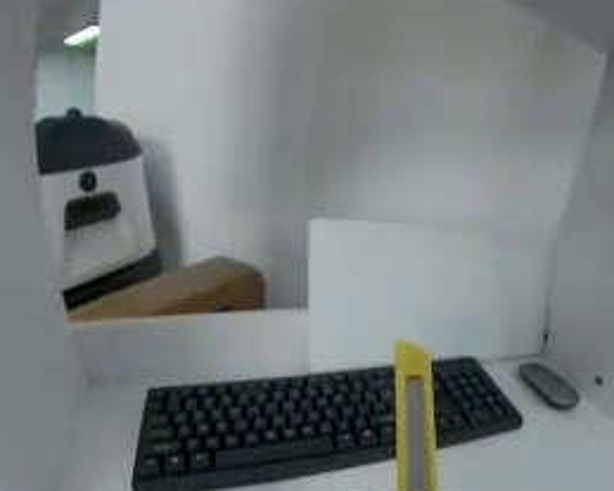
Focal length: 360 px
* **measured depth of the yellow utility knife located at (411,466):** 9.5 cm.
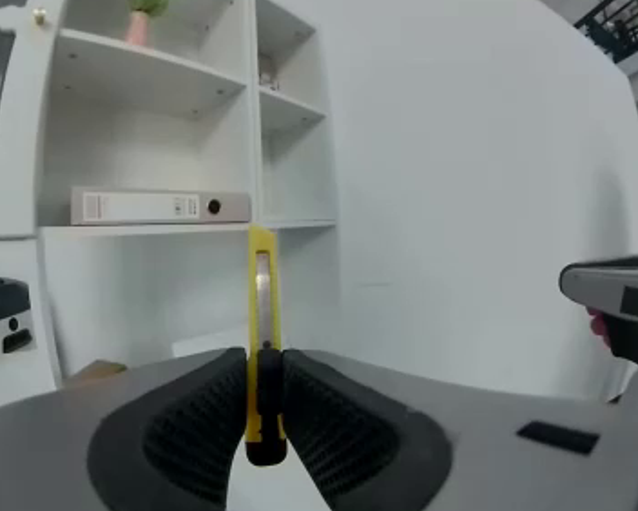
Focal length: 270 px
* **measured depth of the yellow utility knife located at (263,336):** 11.7 cm.
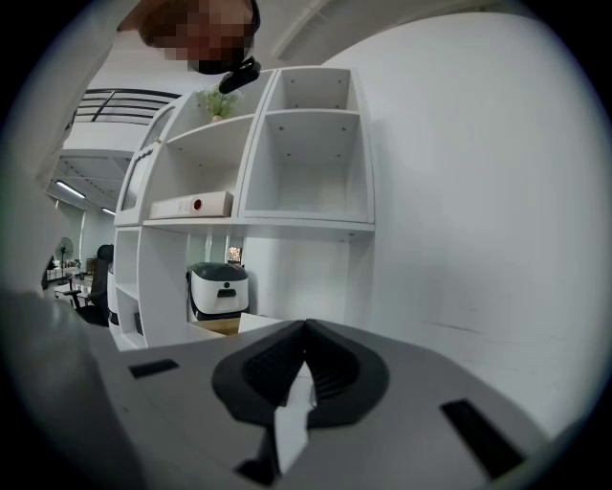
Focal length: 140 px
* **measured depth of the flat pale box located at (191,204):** 29.3 cm.
